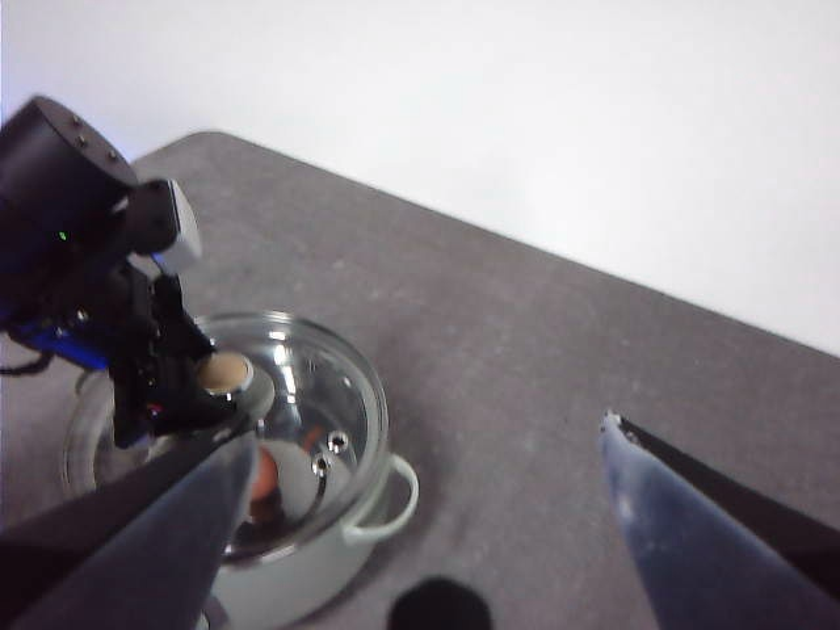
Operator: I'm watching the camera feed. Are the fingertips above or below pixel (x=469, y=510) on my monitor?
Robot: The fingertips appear above pixel (x=469, y=510) in the image.
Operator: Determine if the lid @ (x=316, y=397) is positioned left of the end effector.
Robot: yes
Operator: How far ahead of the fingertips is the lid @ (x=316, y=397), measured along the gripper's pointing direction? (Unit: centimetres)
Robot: The lid @ (x=316, y=397) is 37 centimetres ahead.
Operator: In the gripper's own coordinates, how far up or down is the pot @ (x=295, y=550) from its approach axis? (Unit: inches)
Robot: In the gripper's own frame, the vertical correction needed to align with the pot @ (x=295, y=550) is 9 inches down.
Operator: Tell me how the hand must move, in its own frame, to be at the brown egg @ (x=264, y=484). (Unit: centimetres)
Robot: You'd move 14 centimetres to the left, 24 centimetres down and 30 centimetres forward.
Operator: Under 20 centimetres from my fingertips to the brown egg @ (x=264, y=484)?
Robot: no
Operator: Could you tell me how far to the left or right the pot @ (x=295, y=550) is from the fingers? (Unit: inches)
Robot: It's 4 inches to the left.
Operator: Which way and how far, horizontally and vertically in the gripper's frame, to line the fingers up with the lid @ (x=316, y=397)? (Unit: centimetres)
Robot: Aligning the claw with the lid @ (x=316, y=397) in the gripper frame takes 10 centimetres to the left and 20 centimetres down.
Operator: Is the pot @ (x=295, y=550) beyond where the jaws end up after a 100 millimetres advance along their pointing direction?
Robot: yes
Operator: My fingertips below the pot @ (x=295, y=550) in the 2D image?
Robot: No.
